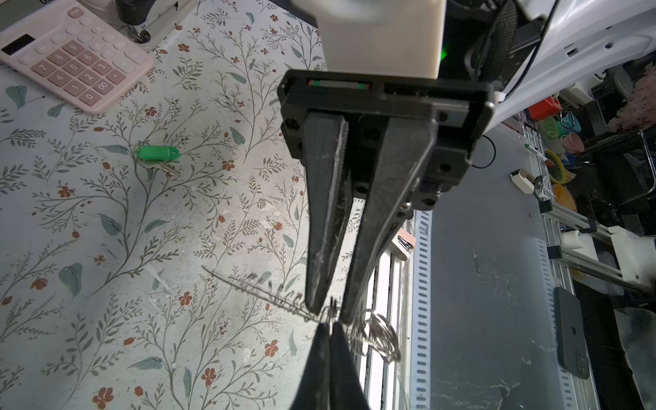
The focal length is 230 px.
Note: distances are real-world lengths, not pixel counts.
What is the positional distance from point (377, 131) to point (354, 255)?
5.3cm

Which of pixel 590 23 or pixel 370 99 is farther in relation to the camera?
pixel 590 23

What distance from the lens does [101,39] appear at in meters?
0.32

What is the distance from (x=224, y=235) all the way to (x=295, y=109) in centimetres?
26.1

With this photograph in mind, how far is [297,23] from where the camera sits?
49.5cm

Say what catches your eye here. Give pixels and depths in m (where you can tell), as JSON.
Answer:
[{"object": "keyring", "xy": [379, 333]}, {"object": "green-headed key", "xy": [158, 153], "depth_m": 0.313}]

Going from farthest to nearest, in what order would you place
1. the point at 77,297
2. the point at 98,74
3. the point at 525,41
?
the point at 98,74
the point at 77,297
the point at 525,41

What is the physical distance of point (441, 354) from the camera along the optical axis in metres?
0.39

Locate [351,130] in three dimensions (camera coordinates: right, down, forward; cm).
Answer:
(1.1, -3.3, 10.9)

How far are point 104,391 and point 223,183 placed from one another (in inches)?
9.67

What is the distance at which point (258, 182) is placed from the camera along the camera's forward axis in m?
0.36

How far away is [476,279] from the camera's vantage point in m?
0.47

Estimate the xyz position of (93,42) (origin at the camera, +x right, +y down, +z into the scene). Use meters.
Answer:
(-0.317, -0.206, 0.311)

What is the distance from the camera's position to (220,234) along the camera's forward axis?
0.32 meters

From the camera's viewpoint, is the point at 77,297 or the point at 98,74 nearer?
the point at 77,297

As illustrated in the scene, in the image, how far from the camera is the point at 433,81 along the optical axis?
0.10 metres

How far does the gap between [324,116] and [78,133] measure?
372mm

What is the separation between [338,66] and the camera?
4.22 inches
